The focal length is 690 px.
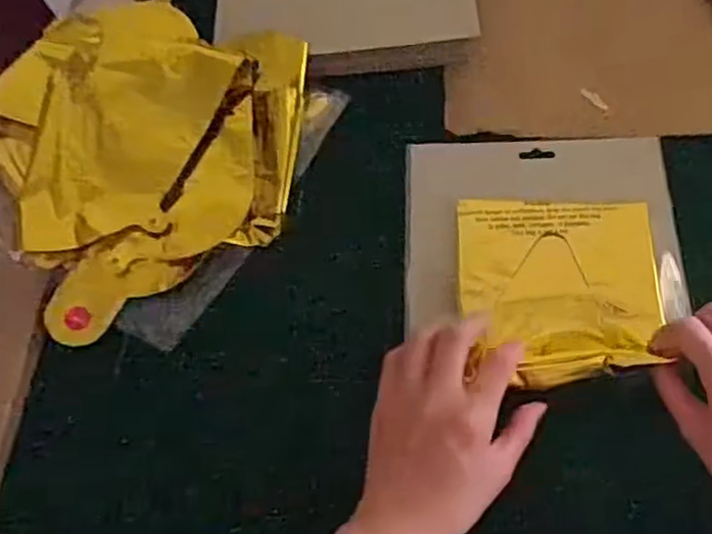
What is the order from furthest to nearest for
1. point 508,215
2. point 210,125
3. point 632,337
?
point 210,125
point 508,215
point 632,337

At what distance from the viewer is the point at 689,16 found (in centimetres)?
53.4

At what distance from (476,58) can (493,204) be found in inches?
5.59

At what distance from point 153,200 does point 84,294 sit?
2.95 inches

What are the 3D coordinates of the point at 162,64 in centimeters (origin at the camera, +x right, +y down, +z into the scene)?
(-13.7, -15.2, 55.1)

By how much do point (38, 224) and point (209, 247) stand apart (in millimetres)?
104

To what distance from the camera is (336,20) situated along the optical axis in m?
0.553

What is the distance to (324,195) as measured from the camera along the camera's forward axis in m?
0.536

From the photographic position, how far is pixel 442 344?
388mm

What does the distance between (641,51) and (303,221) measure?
1.024 ft

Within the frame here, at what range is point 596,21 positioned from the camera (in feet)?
1.821

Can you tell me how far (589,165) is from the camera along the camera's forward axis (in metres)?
0.503

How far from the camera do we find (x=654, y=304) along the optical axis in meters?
0.435

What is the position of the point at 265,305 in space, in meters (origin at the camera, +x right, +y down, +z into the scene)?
(-0.060, 0.026, 0.519)

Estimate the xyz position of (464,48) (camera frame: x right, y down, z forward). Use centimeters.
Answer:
(9.0, -18.3, 56.0)

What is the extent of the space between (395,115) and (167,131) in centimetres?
16.5

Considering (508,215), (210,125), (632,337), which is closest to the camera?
(632,337)

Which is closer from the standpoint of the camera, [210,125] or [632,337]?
[632,337]

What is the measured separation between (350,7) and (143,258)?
0.801ft

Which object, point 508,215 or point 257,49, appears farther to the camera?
point 257,49

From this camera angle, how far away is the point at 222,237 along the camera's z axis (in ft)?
1.697

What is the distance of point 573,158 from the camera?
0.507 meters

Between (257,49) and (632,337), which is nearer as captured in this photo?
(632,337)
